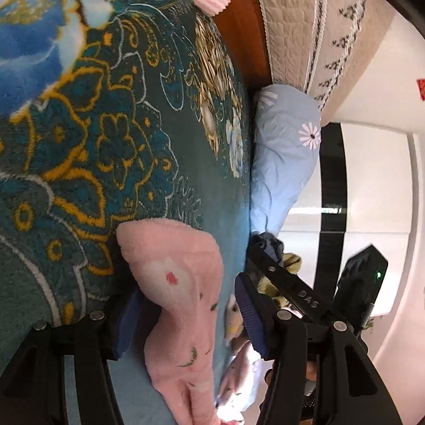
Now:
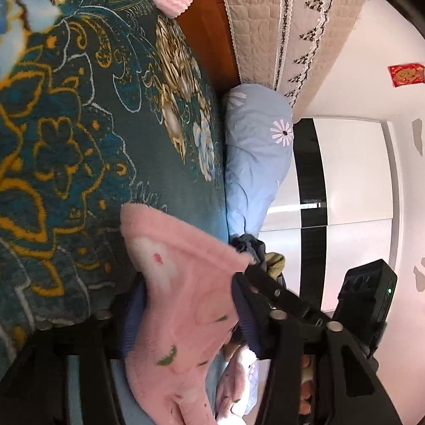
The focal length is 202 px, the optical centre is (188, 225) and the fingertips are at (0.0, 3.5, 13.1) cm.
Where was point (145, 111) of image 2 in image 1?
[186, 109]
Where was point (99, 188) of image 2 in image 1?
[149, 181]
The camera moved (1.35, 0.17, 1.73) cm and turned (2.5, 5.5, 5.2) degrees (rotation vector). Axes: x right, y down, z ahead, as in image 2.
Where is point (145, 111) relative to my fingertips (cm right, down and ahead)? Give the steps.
Match in image 1: (186, 109)
Lens distortion: too large to triangulate
Estimated depth ≈ 19.3 cm
Right of the camera ≈ -4.8 cm
Down from the camera ≈ -12.6 cm
Offset = (right, down, depth) - fingertips = (-4.8, -12.6, 19.3) - (0.0, 3.5, 13.1) = (-4.8, -16.1, 6.2) cm
Would closing now pinch that exact spot? no
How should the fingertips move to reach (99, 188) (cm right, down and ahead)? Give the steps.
Match in image 1: (149, 181)
Lens distortion: too large to triangulate
Estimated depth ≈ 11.9 cm
Right of the camera ≈ -5.7 cm
Down from the camera ≈ -2.4 cm
Offset = (right, down, depth) - fingertips = (-5.7, -2.4, 11.9) - (0.0, 3.5, 13.1) = (-5.7, -5.9, -1.2) cm
Would closing now pinch that exact spot? no
